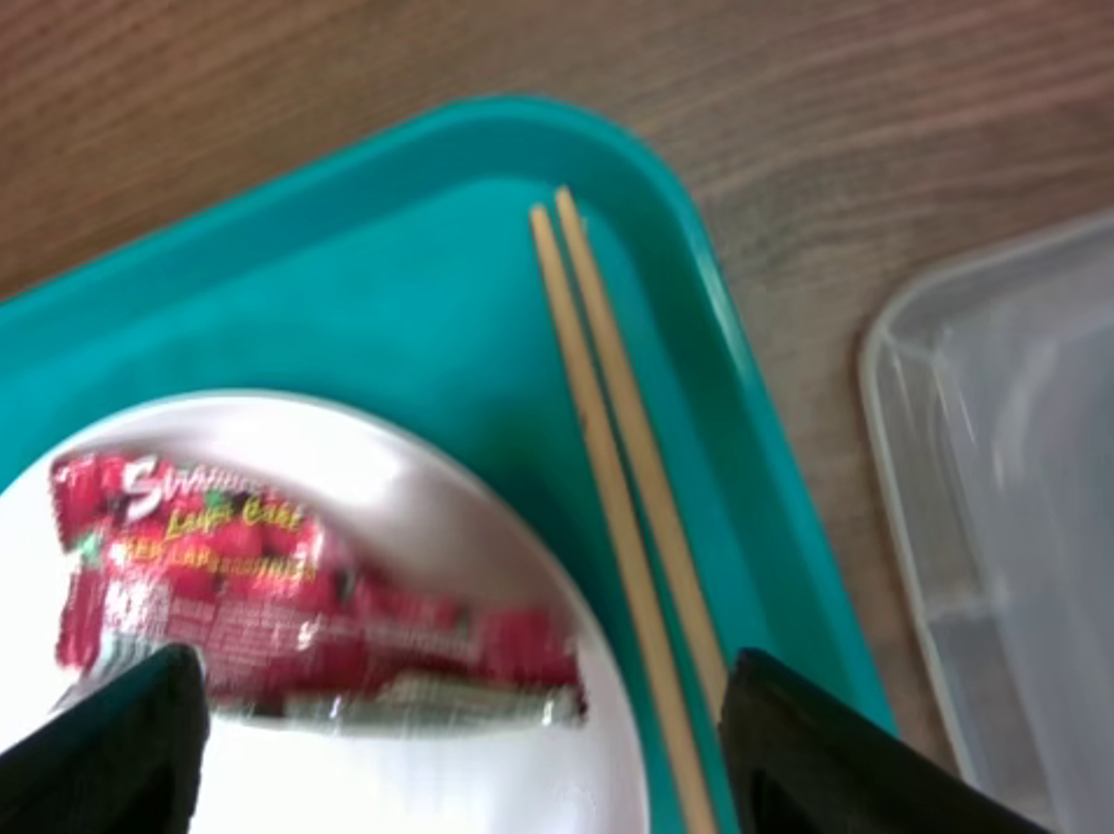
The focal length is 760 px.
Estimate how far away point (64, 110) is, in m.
0.217
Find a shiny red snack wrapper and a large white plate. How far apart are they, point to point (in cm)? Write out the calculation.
Shiny red snack wrapper: pixel (216, 568), depth ≈ 17.8 cm
Large white plate: pixel (510, 779), depth ≈ 18.1 cm
Offset in the image plane ≈ 8.6 cm
Depth offset = 18.1 - 17.8 = 0.3 cm
Distance = sqrt(offset in the image plane^2 + depth offset^2) = sqrt(8.6^2 + 0.3^2) = 8.6 cm
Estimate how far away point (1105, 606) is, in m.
0.156
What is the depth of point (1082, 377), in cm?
15.6
